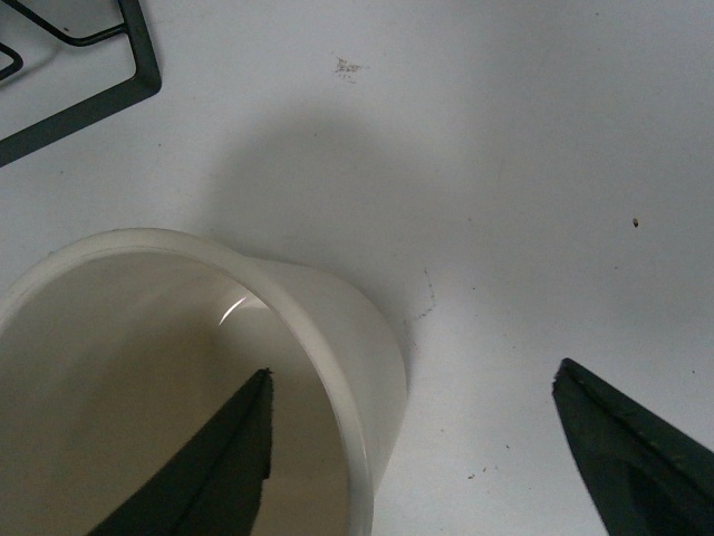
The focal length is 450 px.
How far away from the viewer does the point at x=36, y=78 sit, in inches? 8.0 in
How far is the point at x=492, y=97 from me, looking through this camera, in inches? 6.4 in
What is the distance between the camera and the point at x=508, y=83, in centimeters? 16.2 cm
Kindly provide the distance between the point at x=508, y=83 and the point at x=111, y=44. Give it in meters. 0.170 m
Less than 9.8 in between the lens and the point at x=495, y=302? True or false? True
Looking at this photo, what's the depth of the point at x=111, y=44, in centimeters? 19.4 cm
